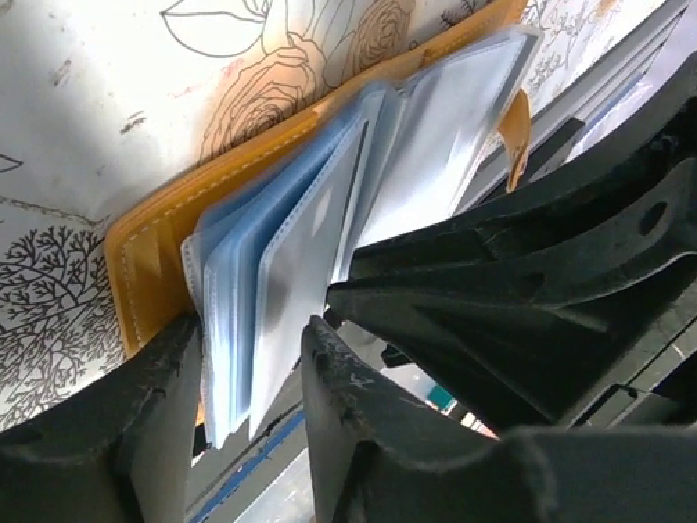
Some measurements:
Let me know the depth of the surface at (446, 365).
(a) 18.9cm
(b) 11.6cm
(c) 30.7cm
(a)
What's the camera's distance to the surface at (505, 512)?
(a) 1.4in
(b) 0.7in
(a)
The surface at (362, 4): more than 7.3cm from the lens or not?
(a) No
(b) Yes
(b)
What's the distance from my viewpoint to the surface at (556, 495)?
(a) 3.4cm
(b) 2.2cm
(a)
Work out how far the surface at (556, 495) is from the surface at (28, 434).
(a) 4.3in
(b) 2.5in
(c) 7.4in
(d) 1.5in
(b)
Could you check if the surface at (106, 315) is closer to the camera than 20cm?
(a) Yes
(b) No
(a)
